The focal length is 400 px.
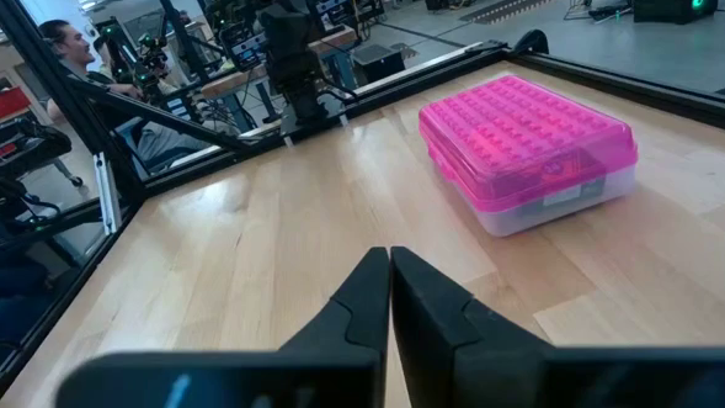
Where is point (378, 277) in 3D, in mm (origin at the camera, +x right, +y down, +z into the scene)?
(3, 16, 84)

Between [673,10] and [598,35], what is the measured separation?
0.441 m

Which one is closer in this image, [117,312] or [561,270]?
[561,270]

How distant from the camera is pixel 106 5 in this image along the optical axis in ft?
10.798

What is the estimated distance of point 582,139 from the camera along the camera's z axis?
302 mm

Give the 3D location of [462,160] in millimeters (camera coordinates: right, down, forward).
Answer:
(88, -38, 352)

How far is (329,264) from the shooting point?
0.381 metres

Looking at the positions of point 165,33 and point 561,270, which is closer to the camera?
point 561,270

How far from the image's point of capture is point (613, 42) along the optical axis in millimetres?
2706

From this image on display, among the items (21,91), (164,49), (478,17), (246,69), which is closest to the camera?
(246,69)

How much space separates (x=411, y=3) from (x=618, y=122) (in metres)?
5.985

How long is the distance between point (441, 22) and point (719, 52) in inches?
108.20

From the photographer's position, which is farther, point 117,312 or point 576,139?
point 117,312

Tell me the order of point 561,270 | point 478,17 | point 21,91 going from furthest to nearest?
point 478,17 > point 21,91 > point 561,270

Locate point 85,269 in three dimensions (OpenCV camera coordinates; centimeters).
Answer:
(-39.3, 9.3, 55.8)

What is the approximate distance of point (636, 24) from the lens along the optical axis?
9.380 ft

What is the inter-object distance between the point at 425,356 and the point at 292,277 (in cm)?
31.3

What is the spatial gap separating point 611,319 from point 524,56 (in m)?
0.528

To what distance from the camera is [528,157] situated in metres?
0.306

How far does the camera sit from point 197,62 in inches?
78.69

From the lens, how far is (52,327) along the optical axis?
46.9 centimetres

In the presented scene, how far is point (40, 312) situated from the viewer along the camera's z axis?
1.601ft

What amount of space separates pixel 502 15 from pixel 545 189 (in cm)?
424.3
